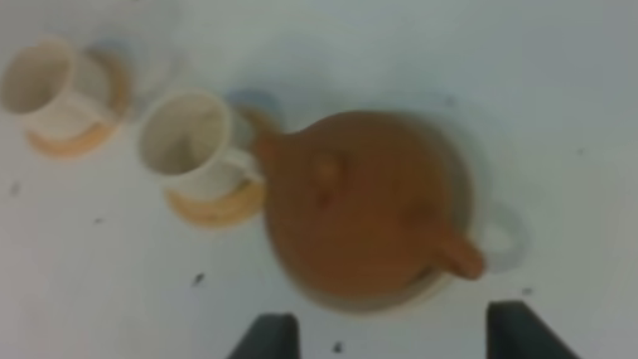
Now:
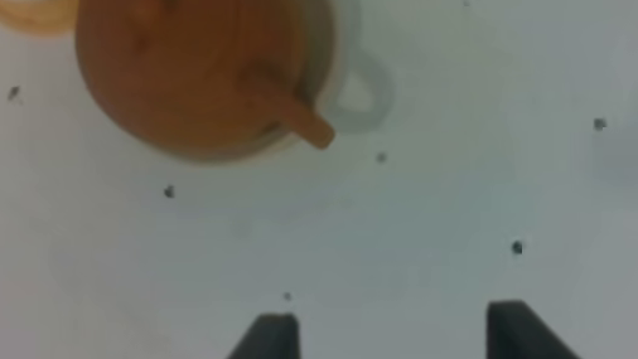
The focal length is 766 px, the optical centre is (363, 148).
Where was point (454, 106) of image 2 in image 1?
[587, 237]
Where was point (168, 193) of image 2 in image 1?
[337, 349]
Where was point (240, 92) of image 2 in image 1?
[406, 231]
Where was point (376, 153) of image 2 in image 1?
[520, 288]
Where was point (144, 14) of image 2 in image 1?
[326, 175]
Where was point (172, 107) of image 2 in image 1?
[351, 250]
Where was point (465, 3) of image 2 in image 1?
[580, 151]
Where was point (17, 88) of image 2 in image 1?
[201, 275]
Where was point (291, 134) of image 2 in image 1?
[444, 274]
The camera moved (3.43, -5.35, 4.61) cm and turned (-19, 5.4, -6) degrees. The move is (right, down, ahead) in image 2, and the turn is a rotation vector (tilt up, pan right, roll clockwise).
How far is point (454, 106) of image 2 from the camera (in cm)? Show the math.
Same point in image 1: (587, 237)
Lens distortion: small
Corrected for the turn = (587, 237) rotated by (19, -5.4, 6) degrees = (515, 0)
Shift in y = 0 - 106 = -106 px
Pixels from centre = 0 - 148 = -148 px
Depth = (focal length * move down - pixels from centre * move ahead) / shift = (766 * (-5.35) - (-148) * 4.61) / (-106) = (-4098.1 - (-682.28)) / (-106) = -3415.82 / (-106) = 32.2 cm
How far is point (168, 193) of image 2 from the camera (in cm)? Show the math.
Same point in image 1: (337, 349)
Lens distortion: small
Corrected for the turn = (337, 349) rotated by (19, -5.4, 6) degrees = (258, 84)
Shift in y = 84 - 193 = -109 px
Pixels from centre = 84 - 148 = -64 px
Depth = (focal length * move down - pixels from centre * move ahead) / shift = (766 * (-5.35) - (-64) * 4.61) / (-109) = (-4098.1 - (-295.04)) / (-109) = -3803.06 / (-109) = 34.9 cm
